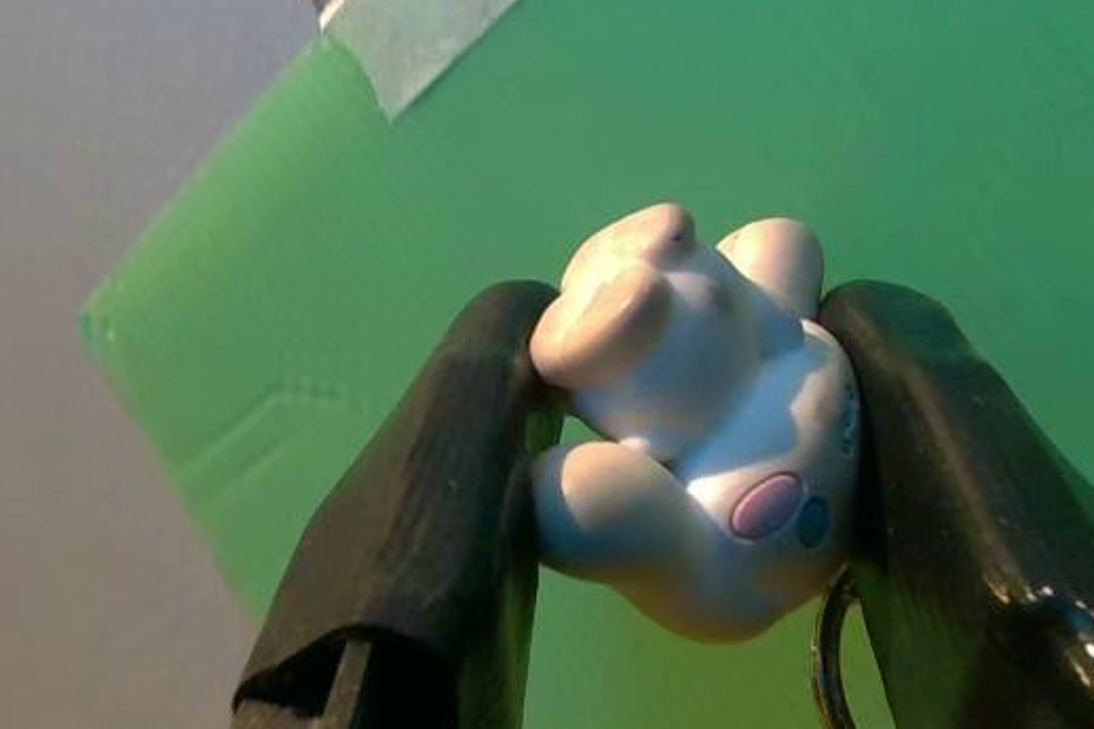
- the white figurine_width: 1.0 inches.
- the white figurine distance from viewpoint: 3.0 inches.
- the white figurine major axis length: 1.4 inches.
